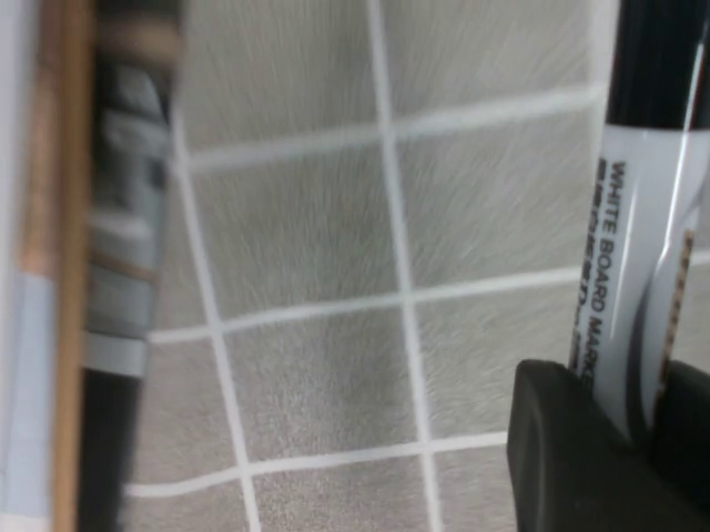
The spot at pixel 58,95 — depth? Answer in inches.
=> ~5.7 in
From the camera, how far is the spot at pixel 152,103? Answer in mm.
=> ~159 mm
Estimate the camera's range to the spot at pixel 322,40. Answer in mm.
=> ~155 mm
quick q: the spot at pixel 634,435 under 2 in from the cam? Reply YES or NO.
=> NO
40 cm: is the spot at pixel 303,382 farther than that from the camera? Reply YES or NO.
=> NO
